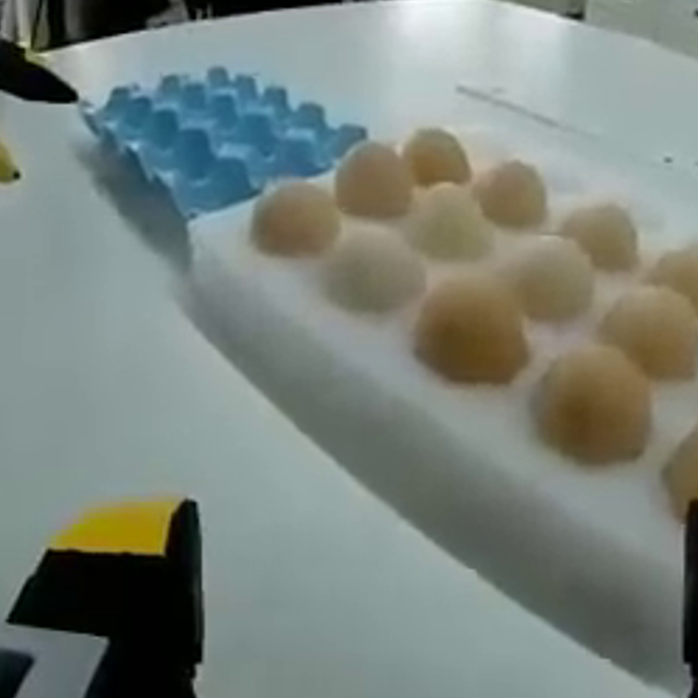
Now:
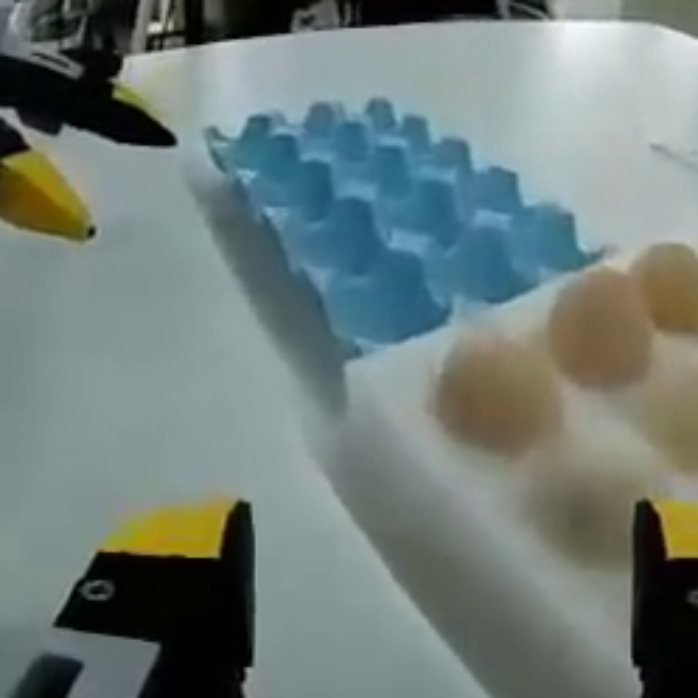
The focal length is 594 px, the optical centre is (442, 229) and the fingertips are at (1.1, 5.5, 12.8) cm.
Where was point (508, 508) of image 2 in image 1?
[382, 354]
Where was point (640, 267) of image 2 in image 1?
[479, 181]
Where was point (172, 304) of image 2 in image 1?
[76, 260]
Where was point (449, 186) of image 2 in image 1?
[309, 143]
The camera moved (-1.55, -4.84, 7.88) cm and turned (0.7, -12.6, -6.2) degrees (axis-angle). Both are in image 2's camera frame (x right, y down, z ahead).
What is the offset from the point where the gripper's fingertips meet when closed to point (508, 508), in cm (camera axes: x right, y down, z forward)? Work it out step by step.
Match in image 1: (382, 354)
Lens distortion: too large to triangulate
Estimated depth ~ 15.6 cm
Right of the camera ~ 1.9 cm
Down from the camera ~ 8.0 cm
From the fingertips = (right, down, depth) - fingertips = (1.9, 8.0, 15.6) - (1.1, 5.5, 12.8) = (0.8, 2.5, 2.8) cm
If I closed now, would that point be between the fingertips? no
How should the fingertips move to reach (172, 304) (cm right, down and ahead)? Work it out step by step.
Match in image 1: (76, 260)
Lens distortion: too large to triangulate
Estimated depth ~ 25.7 cm
Right of the camera ~ -12.7 cm
Down from the camera ~ 3.5 cm
From the fingertips = (right, down, depth) - fingertips = (-12.7, 3.5, 25.7) - (1.1, 5.5, 12.8) = (-13.8, -2.0, 12.9) cm
If I closed now, would that point be between the fingertips? no
